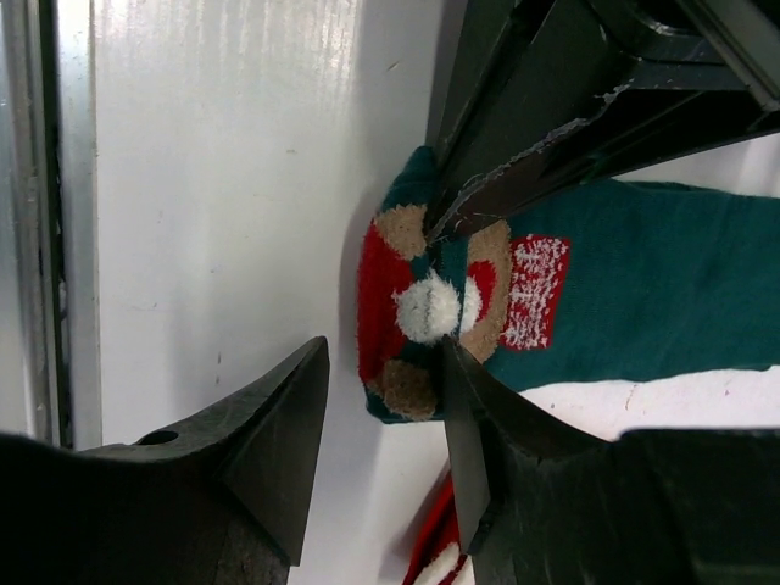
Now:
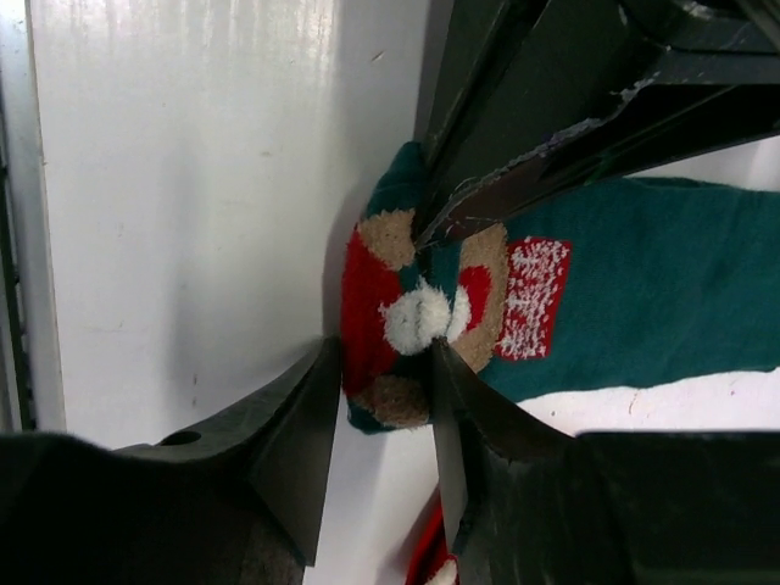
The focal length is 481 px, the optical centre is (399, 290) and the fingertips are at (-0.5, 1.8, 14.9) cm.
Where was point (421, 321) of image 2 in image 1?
[431, 309]
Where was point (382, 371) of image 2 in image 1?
[391, 355]
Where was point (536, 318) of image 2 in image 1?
[538, 311]
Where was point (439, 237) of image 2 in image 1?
[448, 231]
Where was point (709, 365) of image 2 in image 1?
[705, 361]
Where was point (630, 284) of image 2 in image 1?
[626, 281]
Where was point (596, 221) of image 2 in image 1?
[593, 220]
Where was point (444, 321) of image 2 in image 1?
[453, 311]
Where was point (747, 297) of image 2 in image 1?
[738, 297]
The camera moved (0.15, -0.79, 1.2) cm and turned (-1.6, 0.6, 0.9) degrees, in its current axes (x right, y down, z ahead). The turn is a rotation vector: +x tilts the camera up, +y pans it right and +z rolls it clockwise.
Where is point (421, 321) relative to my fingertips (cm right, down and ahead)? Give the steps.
Match in image 1: (431, 309)
Lens distortion: small
With the camera's turn undone = (431, 309) rotated by (1.6, -0.6, -0.9) degrees = (426, 295)
Disparity in y = 295 − 321 = -26 px
Pixels from centre = 295 − 290 = 5 px
Depth = (focal length × move down − pixels from centre × move ahead) ÷ disparity = (481 × (-0.79) − 5 × 1.2) ÷ (-26) = (-379.99 − 6) ÷ (-26) = -385.99 ÷ (-26) = 14.8 cm
Right of the camera = (x − centre x) × depth ÷ focal length = (421 − 399) × 14.8 ÷ 481 = 0.7 cm
Down from the camera = (y − centre y) × depth ÷ focal length = (321 − 290) × 14.8 ÷ 481 = 1.0 cm
From the fingertips = (right, down, depth) − fingertips = (0.7, 1.0, 14.8) − (-0.5, 1.8, 14.9) = (1.2, -0.8, -0.1) cm
If I closed now, would that point be between the fingertips? maybe
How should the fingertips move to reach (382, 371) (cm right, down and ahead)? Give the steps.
Match in image 1: (391, 355)
Lens distortion: small
With the camera's turn undone = (391, 355) rotated by (1.6, -0.6, -0.9) degrees = (387, 342)
Disparity in y = 342 − 371 = -29 px
Pixels from centre = 342 − 290 = 52 px
Depth = (focal length × move down − pixels from centre × move ahead) ÷ disparity = (481 × (-0.79) − 52 × 1.2) ÷ (-29) = (-379.99 − 62.4) ÷ (-29) = -442.39 ÷ (-29) = 15.3 cm
Right of the camera = (x − centre x) × depth ÷ focal length = (382 − 399) × 15.3 ÷ 481 = -0.5 cm
Down from the camera = (y − centre y) × depth ÷ focal length = (371 − 290) × 15.3 ÷ 481 = 2.6 cm
From the fingertips = (right, down, depth) − fingertips = (-0.5, 2.6, 15.3) − (-0.5, 1.8, 14.9) = (0.0, 0.8, 0.4) cm
If I closed now, would that point be between the fingertips? yes
